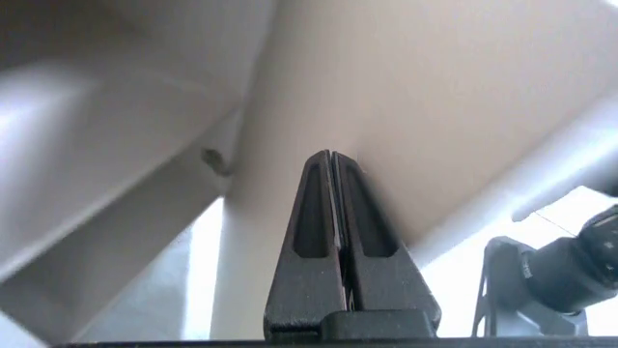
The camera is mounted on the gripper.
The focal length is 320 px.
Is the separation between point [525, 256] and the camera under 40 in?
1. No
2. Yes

2

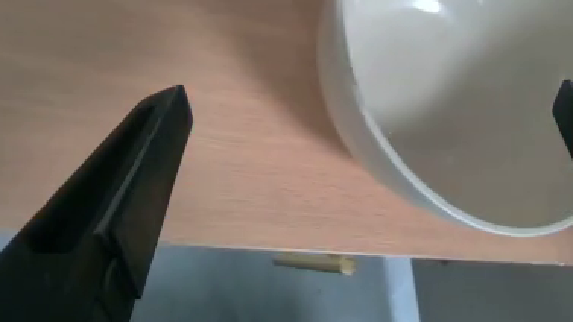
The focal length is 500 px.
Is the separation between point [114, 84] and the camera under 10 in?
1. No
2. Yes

2

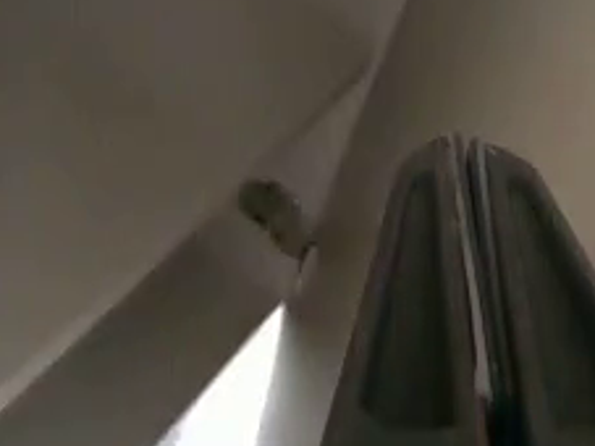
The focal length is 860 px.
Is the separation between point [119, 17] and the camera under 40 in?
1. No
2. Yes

2

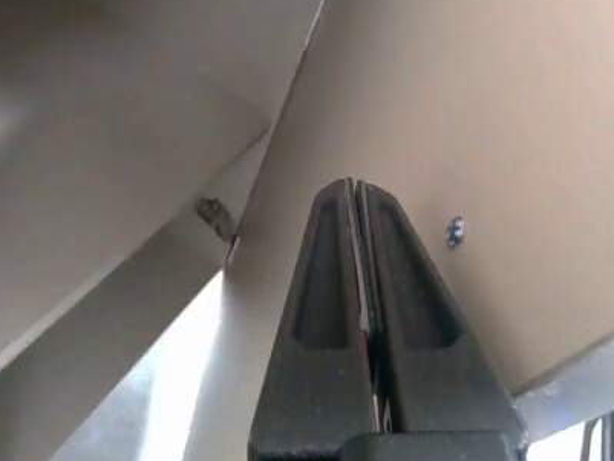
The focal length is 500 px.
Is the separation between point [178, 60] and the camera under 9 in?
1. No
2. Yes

1

